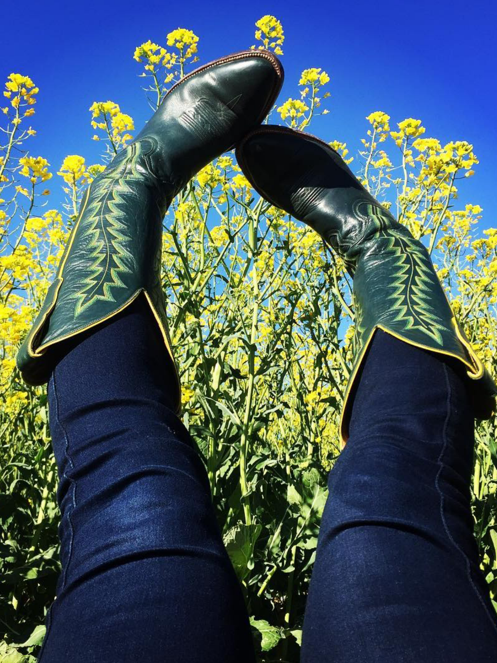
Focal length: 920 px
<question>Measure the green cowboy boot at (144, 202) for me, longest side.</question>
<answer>about 405 mm</answer>
